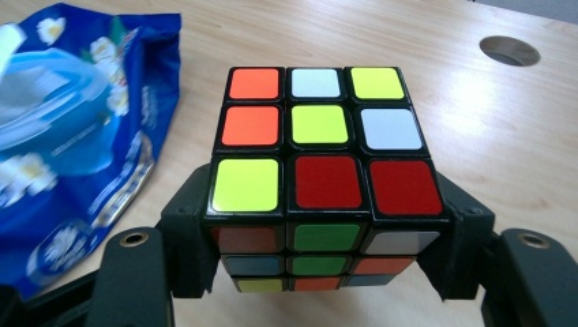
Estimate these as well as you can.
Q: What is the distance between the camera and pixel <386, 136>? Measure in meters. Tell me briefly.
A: Looks like 0.078 metres.
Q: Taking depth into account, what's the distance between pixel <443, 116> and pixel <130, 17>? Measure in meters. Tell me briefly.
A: Just about 0.224 metres.
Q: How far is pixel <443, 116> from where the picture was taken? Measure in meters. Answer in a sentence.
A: The camera is 0.213 metres from pixel <443, 116>.
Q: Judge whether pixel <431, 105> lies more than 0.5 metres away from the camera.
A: nope
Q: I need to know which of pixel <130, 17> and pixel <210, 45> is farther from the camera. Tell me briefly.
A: Probably pixel <210, 45>.
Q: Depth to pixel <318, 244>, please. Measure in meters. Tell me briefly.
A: Depth: 0.072 metres.
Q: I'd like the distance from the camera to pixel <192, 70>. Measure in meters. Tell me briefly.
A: Close to 0.245 metres.
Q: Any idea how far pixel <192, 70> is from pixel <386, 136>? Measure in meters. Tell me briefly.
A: Straight line: 0.209 metres.
